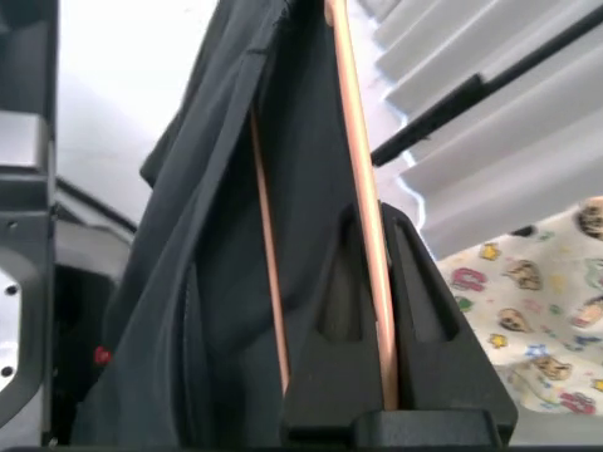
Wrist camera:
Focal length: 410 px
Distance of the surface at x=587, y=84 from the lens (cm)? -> The surface at x=587, y=84 sits about 105.1 cm away.
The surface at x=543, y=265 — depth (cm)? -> The surface at x=543, y=265 sits about 46.0 cm away.
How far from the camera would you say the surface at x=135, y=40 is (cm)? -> 119.2 cm.
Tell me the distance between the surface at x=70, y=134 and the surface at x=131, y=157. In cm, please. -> Roughly 14.1 cm.
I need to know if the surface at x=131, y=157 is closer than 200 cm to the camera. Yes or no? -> yes
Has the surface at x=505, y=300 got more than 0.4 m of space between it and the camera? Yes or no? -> yes
